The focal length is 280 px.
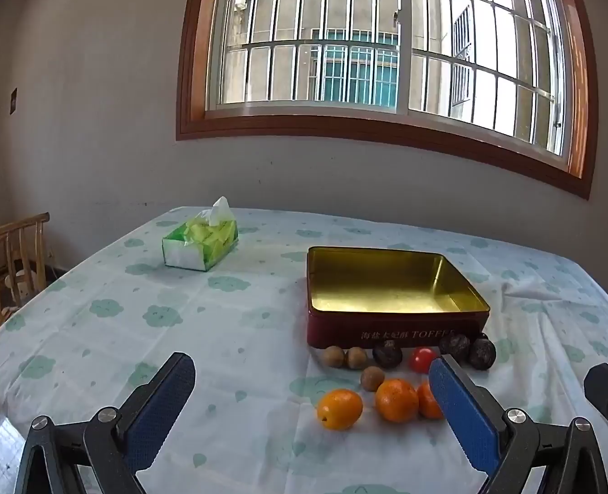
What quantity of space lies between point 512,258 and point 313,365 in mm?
614

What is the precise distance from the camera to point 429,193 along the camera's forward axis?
0.806 m

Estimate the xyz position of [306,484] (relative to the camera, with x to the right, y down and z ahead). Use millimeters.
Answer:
(1, 182, 159)

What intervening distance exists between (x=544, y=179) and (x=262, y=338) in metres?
1.014

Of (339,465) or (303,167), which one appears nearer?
(339,465)

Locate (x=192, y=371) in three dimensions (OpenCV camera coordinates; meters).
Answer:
(-0.047, 0.051, 0.102)

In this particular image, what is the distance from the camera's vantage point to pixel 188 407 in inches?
9.01

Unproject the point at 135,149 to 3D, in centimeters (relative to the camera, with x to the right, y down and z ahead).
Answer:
(-67.8, -41.1, 93.9)

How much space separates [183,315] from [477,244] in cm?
73.4

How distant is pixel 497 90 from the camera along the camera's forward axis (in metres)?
0.725

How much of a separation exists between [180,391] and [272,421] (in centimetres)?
16.9

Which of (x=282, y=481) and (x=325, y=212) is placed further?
(x=325, y=212)

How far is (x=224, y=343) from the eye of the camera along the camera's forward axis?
32.9cm

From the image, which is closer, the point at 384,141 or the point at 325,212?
the point at 384,141

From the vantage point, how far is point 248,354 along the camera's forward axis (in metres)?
0.310

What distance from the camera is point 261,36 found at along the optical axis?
0.831 m

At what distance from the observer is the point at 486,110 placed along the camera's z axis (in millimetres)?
762

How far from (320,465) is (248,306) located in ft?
0.889

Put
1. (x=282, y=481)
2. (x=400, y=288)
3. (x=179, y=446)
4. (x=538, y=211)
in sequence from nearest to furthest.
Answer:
(x=282, y=481) < (x=179, y=446) < (x=400, y=288) < (x=538, y=211)

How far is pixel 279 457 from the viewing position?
18.3 cm

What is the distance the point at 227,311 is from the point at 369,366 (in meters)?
0.223

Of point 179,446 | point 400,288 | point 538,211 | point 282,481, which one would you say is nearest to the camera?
point 282,481

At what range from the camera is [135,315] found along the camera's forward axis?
0.380 m
